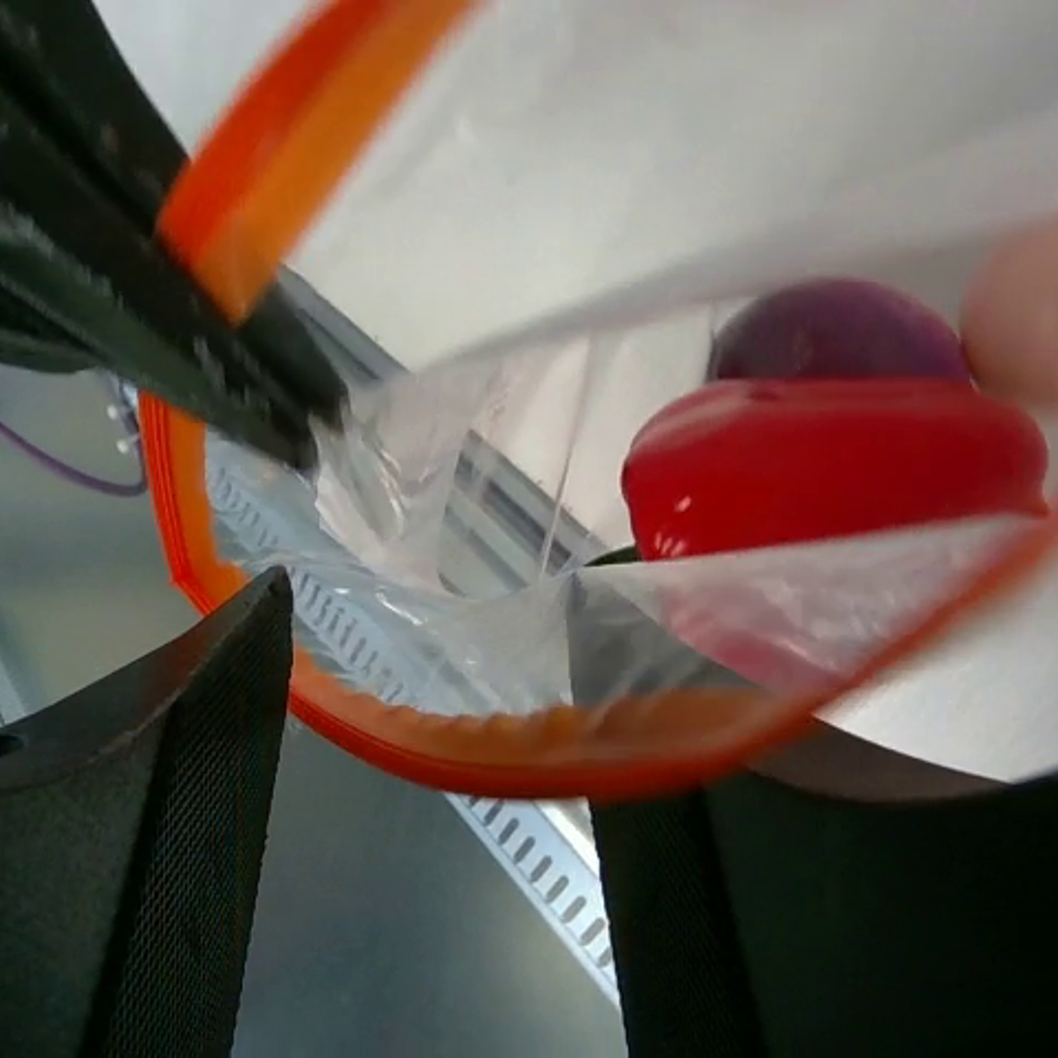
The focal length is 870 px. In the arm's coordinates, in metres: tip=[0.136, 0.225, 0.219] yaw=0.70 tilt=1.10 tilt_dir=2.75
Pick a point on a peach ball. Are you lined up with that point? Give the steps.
Peach ball: pixel (1050, 298)
Spot straight below the gripper: (827, 592)
Offset right in the image ≈ 0.068 m
Offset up in the image ≈ 0.090 m
Image right, in the arm's axes = (cos(yaw), sin(yaw)) = (cos(0.70), sin(0.70)) = (0.765, 0.644)
Image up, in the arm's axes = (-sin(yaw), cos(yaw)) = (-0.644, 0.765)
Move = offset right × image right + offset up × image up = 0.068 × (0.765, 0.644) + 0.090 × (-0.644, 0.765) = (-0.006, 0.113) m
Goal = tip + move = (0.136, 0.225) + (-0.006, 0.113) = (0.130, 0.338) m
Distance to move = √((-0.006)² + 0.113²) = 0.113 m
Lined up (within 0.02 m)? 0.113 ≥ 0.02, so no
